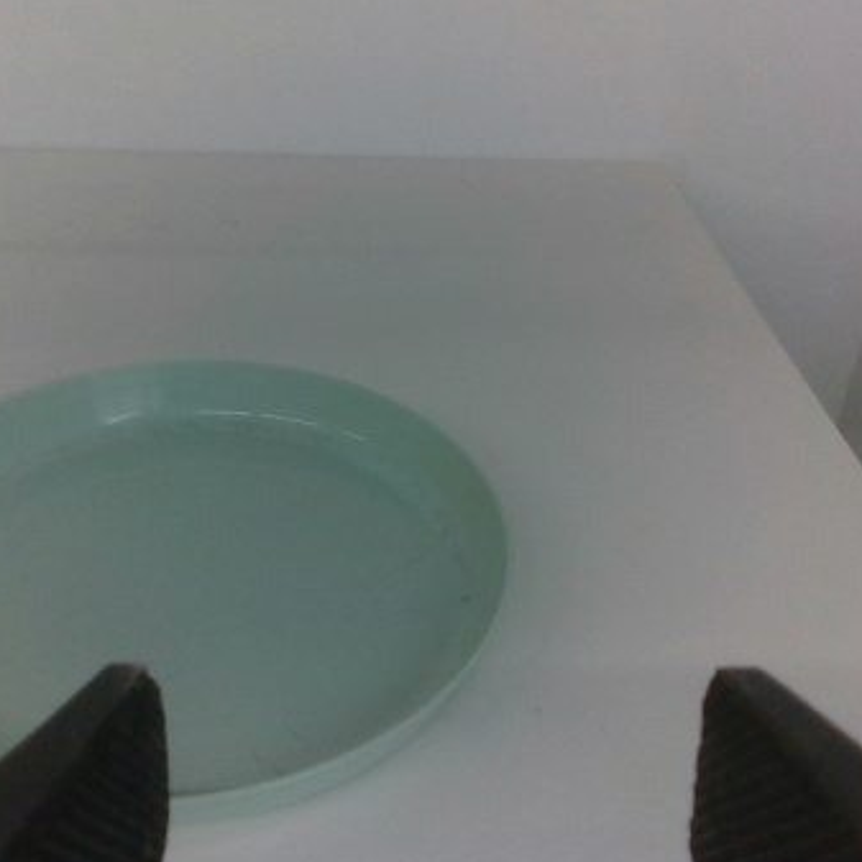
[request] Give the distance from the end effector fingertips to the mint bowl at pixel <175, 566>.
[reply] about 232 mm
